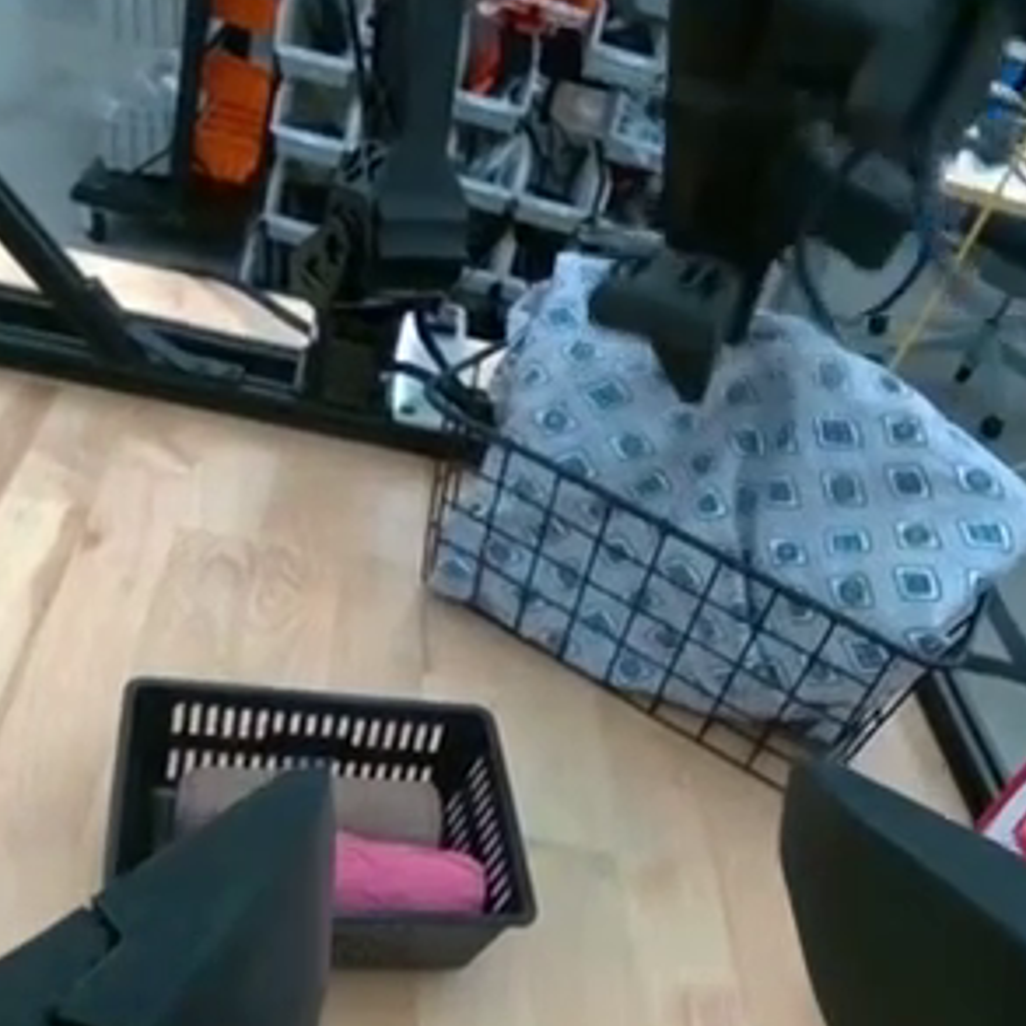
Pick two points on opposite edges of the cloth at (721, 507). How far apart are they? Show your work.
Actual size: about 23.7 cm
Edges: (500, 433), (978, 594)
Size in pixels = sqrt((978 - 500)^2 + (594 - 433)^2) = 504 px
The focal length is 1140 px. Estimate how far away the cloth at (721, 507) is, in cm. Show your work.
Distance = focal length * actual size / size in pixels = 1140 * 23.7 / 504 = 53.6 cm
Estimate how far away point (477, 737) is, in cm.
49.0
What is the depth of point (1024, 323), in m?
3.67
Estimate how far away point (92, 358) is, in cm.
72.3
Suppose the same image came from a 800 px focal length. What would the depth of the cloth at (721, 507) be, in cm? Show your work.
Distance = focal length * actual size / size in pixels = 800 * 23.7 / 504 = 37.6 cm
